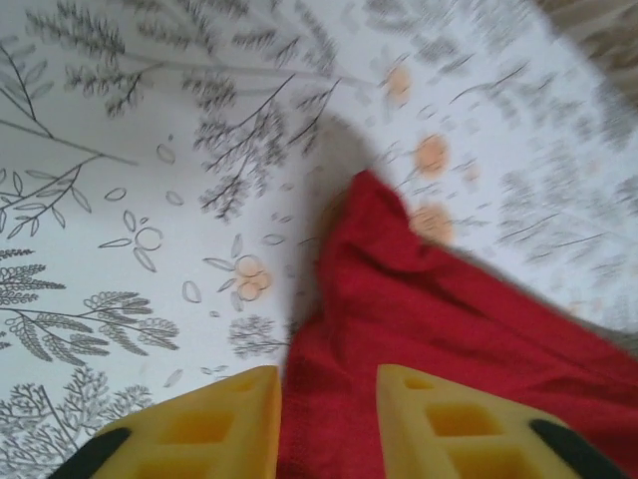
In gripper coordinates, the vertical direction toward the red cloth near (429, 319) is down.
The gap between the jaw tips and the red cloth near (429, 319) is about 9.9 centimeters.
